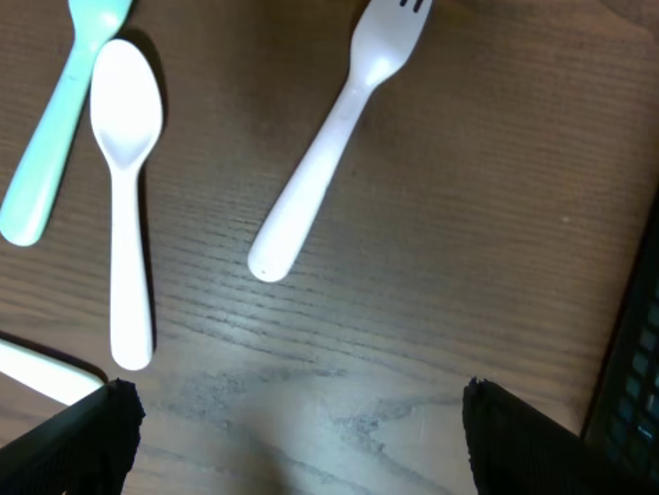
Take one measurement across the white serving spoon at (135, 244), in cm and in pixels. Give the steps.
Real span ≈ 15.8 cm
Endpoints: (121, 41), (144, 366)
Span in pixels = sqrt((144 - 121)^2 + (366 - 41)^2) = 326 px
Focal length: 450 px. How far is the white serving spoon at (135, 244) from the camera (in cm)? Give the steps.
Distance from the camera = focal length * real span / span in pixels = 450 * 15.8 / 326 = 21.8 cm
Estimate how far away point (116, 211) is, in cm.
21.5
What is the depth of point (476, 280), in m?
0.23
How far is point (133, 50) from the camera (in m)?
0.19
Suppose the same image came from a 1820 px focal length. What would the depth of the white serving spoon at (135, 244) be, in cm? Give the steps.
Distance from the camera = focal length * real span / span in pixels = 1820 * 15.8 / 326 = 88.2 cm
